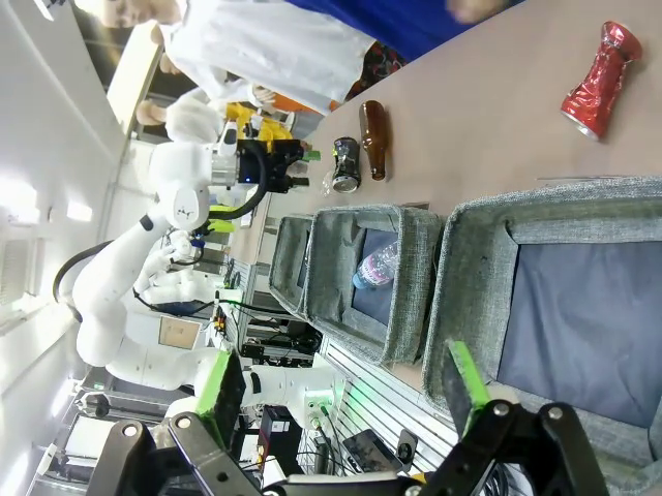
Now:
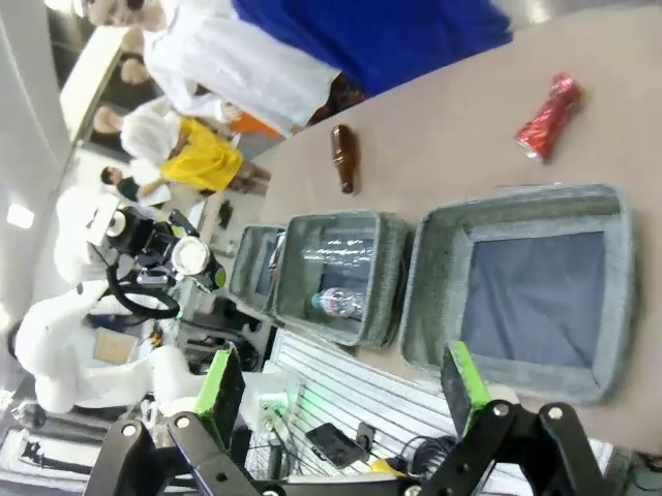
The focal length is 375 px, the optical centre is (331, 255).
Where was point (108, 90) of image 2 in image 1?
[154, 81]
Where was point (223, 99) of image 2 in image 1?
[253, 83]
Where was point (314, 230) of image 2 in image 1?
[346, 224]
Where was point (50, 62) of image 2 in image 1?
[88, 63]
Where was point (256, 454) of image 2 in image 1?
[304, 451]
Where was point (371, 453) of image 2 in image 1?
[413, 464]
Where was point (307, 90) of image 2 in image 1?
[340, 65]
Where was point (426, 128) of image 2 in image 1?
[460, 99]
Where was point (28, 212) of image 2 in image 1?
[86, 207]
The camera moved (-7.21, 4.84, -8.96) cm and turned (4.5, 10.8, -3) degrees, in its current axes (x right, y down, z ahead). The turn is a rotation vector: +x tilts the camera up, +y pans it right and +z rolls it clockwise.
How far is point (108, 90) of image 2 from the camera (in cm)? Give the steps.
Match in image 1: (154, 81)
Lens distortion: too large to triangulate
Depth by eye: about 481.8 cm
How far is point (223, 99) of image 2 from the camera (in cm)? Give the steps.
Match in image 1: (253, 83)
Lens distortion: too large to triangulate
Depth by eye: about 131.3 cm
